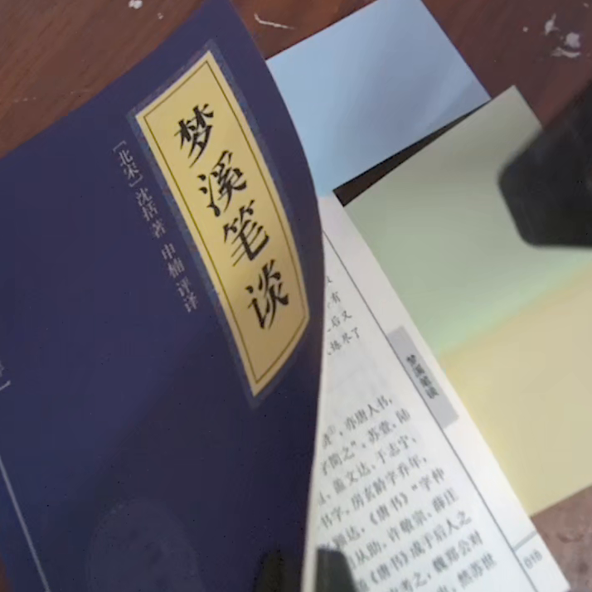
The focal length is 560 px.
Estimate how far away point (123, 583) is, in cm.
15.3
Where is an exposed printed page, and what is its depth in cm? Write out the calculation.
Pixel: (419, 511)
Edge pixels: (314, 482), (458, 398)
Size in the image = sqrt((458 - 314)**2 + (482 - 398)**2) = 167 px
True size ~ 4.9 cm
Depth = focal length * true size / size in the image = 560 * 4.9 / 167 = 16.4 cm
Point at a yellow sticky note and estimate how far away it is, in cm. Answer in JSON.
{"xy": [580, 373], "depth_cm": 17.2}
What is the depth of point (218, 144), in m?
0.19
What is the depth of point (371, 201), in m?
0.19
